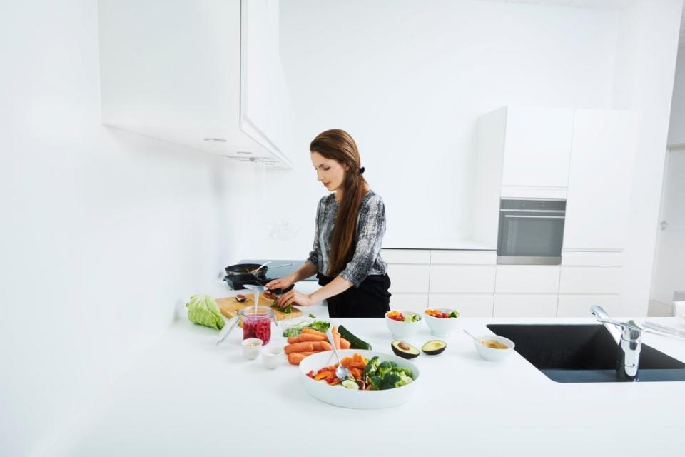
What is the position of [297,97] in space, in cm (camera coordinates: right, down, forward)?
(-41, -117, 352)

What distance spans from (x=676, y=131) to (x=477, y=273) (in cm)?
322

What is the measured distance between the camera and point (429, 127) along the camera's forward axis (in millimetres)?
3682

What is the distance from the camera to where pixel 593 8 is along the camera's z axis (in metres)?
3.68

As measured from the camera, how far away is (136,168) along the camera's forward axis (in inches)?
43.9

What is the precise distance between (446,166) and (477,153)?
325 millimetres

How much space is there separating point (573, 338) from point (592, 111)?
250 centimetres

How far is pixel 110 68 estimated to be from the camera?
0.90m

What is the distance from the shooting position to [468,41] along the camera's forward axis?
11.9 feet

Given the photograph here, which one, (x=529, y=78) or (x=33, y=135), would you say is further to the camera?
(x=529, y=78)

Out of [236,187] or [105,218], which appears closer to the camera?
[105,218]

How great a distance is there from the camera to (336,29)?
3479 millimetres

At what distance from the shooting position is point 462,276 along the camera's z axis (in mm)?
3346

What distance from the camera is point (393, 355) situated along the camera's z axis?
1.06 metres

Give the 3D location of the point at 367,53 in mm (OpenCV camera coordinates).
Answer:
(222, -1573, 3541)

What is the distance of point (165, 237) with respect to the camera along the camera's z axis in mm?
1369

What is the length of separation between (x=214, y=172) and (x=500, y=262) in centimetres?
250

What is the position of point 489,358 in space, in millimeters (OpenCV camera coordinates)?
(443, 390, 1182)

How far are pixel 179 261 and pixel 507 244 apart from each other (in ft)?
9.13

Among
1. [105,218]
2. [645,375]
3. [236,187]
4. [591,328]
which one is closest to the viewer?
[105,218]

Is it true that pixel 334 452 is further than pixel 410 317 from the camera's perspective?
No

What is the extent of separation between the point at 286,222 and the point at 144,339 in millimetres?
2386

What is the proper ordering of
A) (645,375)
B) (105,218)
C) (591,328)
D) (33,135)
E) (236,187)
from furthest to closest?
(236,187), (591,328), (645,375), (105,218), (33,135)
